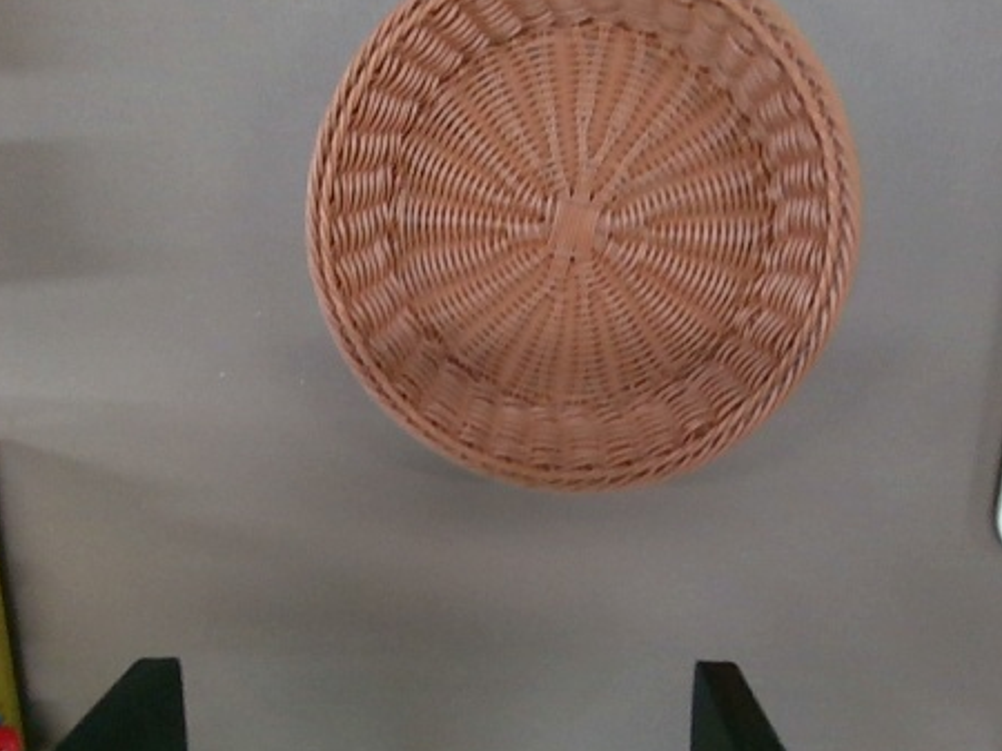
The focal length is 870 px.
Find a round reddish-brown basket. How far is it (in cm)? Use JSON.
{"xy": [584, 174], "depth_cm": 48.8}
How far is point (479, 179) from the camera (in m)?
0.50
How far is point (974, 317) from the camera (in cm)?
50.4
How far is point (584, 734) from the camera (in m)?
0.60
